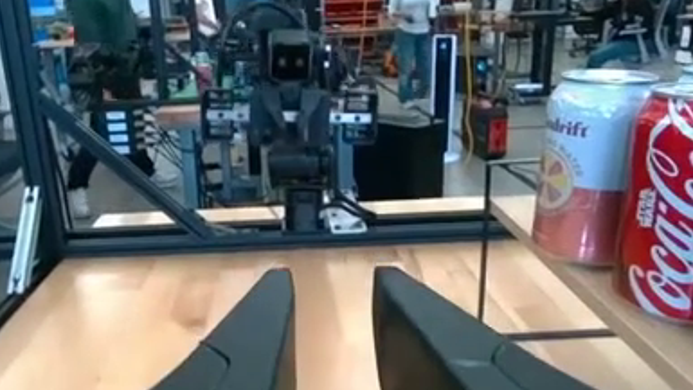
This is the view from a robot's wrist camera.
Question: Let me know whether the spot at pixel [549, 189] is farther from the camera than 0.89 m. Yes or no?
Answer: No.

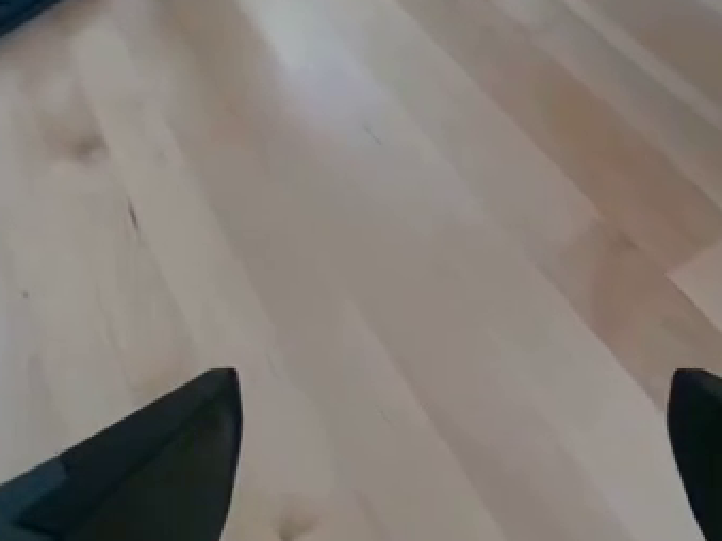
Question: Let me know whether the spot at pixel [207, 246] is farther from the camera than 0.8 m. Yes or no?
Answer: No.

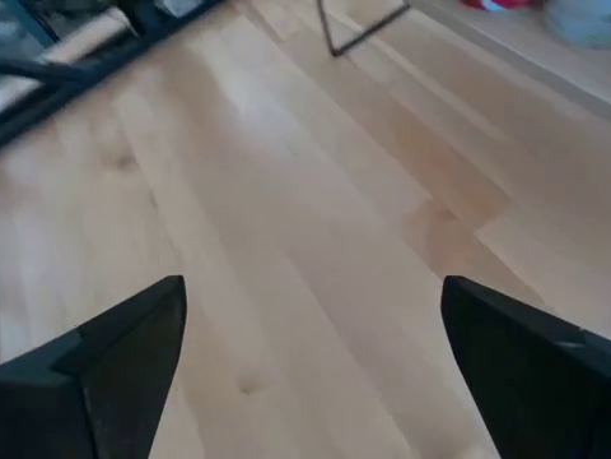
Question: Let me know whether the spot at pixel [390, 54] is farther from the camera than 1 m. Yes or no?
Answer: No.

